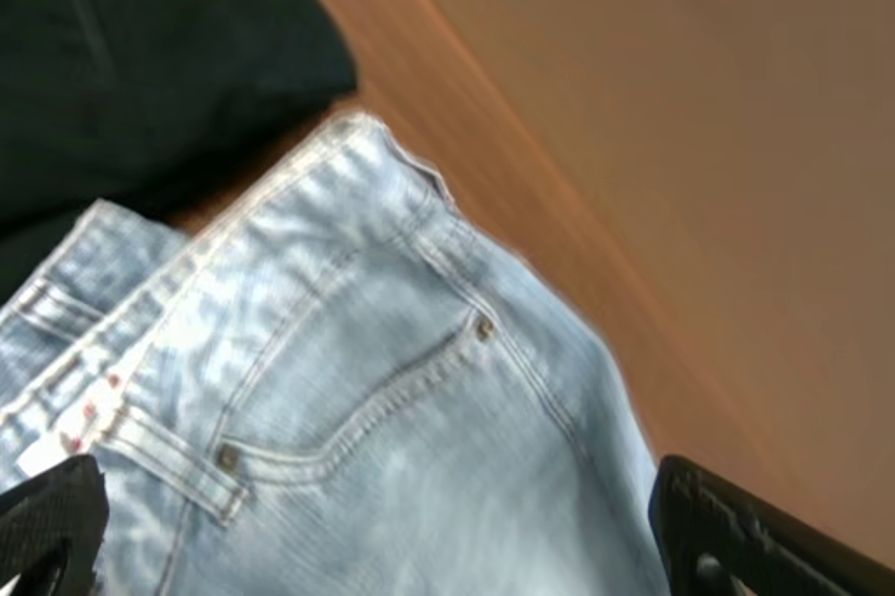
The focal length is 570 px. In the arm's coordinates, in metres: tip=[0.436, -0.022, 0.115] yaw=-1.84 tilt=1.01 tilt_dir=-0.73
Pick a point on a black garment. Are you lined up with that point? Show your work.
Black garment: at (40, 91)
Where the gripper would land, going straight down: (199, 498)
Error right in the image ≈ -0.066 m
Error up in the image ≈ 0.118 m
Image right, in the arm's axes = (cos(yaw), sin(yaw)) = (cos(-1.84), sin(-1.84)) = (-0.266, -0.964)
Image up, in the arm's axes = (-sin(yaw), cos(yaw)) = (0.964, -0.266)
Move = error right × image right + error up × image up = -0.066 × (-0.266, -0.964) + 0.118 × (0.964, -0.266) = (0.131, 0.032) m
Goal = tip + move = (0.436, -0.022) + (0.131, 0.032) = (0.567, 0.010) m
Distance to move = √(0.131² + 0.032²) = 0.135 m
Lined up (within 0.02 m)? 0.135 ≥ 0.02, so no
